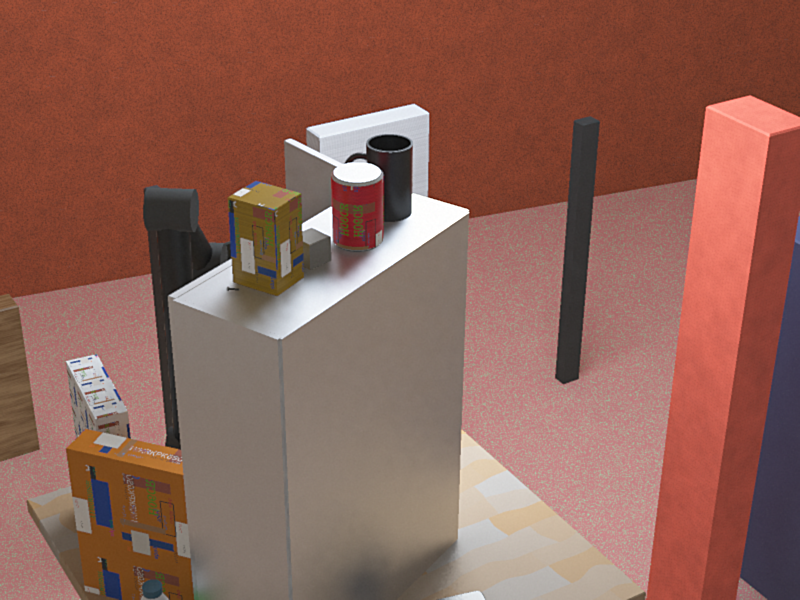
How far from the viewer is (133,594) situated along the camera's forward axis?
2255mm

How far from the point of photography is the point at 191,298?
1867 mm

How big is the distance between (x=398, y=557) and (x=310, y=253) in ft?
1.926

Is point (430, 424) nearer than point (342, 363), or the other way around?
point (342, 363)

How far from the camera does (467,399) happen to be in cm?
437.2

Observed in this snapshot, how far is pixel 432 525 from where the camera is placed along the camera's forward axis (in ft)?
7.588

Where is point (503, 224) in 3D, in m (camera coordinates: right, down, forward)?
(0.407, -0.297, 5.457)

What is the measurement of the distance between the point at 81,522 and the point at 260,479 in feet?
1.484

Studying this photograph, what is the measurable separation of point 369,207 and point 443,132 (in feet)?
11.031

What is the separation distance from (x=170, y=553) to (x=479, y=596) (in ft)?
1.667

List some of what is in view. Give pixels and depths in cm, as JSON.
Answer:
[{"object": "mug", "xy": [394, 171], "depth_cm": 203.4}, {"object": "can", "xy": [357, 207], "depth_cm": 194.9}]

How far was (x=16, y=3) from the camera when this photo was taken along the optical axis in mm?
4450

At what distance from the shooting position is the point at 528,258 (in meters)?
5.207

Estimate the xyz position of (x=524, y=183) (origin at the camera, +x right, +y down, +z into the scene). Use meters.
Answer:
(0.496, -0.464, 5.522)

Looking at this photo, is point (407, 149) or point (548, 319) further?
point (548, 319)

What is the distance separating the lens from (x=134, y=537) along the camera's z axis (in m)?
2.191

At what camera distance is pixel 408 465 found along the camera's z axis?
2.176m

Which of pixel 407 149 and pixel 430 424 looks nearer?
pixel 407 149
